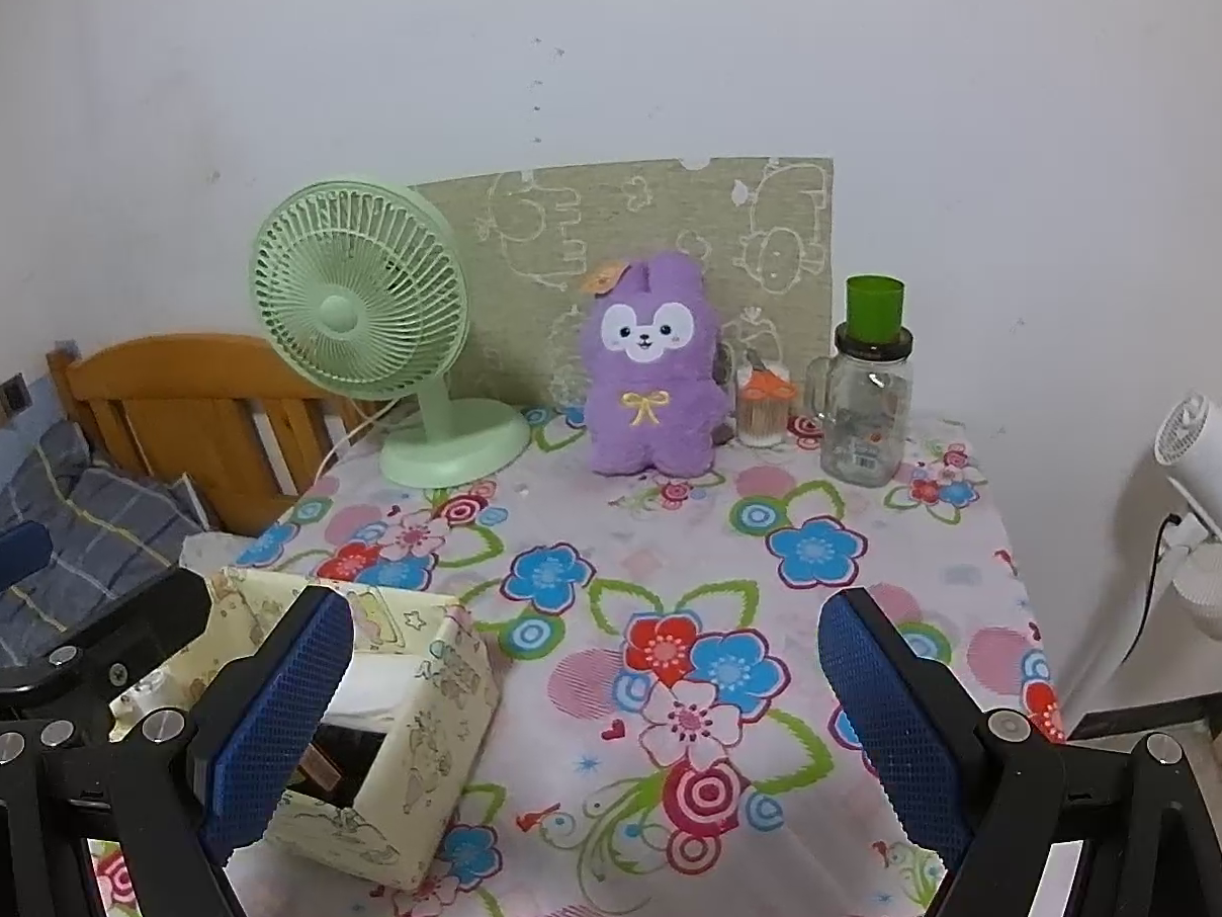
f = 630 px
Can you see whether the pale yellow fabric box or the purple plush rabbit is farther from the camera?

The purple plush rabbit

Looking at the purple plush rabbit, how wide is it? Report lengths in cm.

12.3 cm

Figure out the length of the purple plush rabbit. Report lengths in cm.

21.6 cm

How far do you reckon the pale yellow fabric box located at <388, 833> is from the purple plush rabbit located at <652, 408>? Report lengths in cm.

42.8 cm

